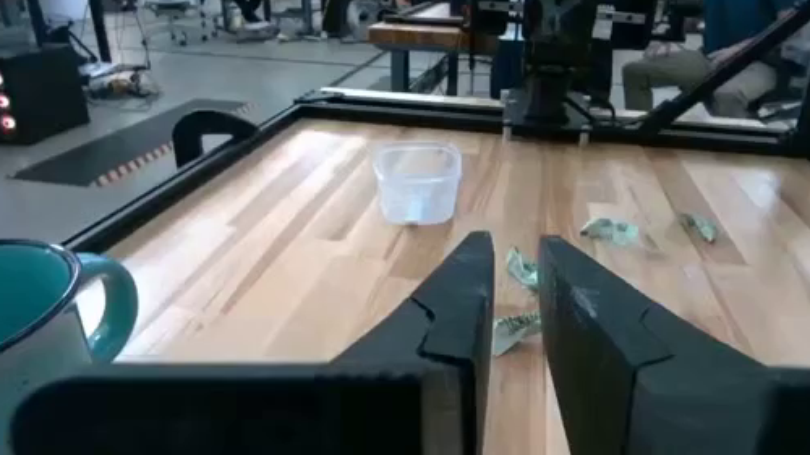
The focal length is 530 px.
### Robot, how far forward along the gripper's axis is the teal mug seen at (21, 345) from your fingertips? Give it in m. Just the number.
0.076

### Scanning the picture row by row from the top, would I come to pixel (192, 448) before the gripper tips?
no

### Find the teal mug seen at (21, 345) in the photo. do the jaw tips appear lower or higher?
higher

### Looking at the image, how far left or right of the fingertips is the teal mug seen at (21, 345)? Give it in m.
left 0.194

